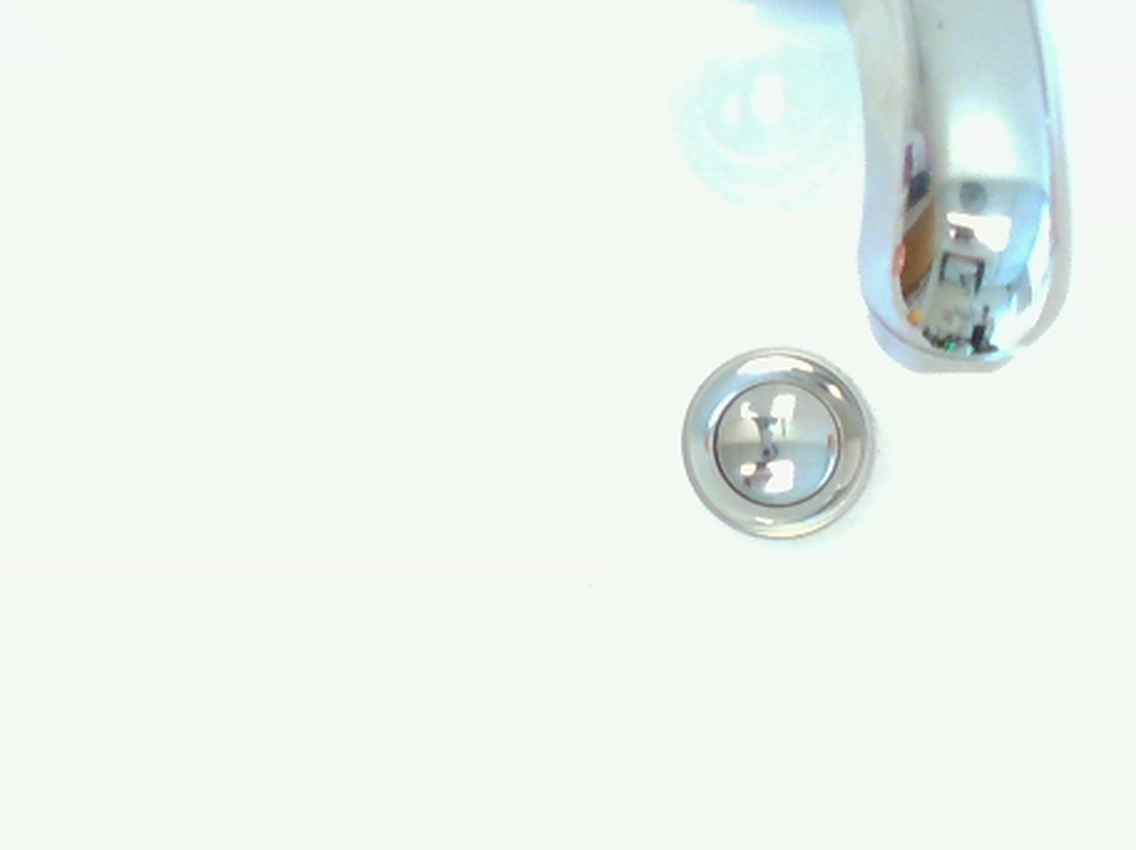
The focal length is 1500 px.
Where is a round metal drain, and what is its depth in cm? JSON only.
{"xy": [774, 428], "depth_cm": 44.1}
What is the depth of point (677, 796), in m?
0.443
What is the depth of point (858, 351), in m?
0.450
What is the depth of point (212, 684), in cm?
45.3
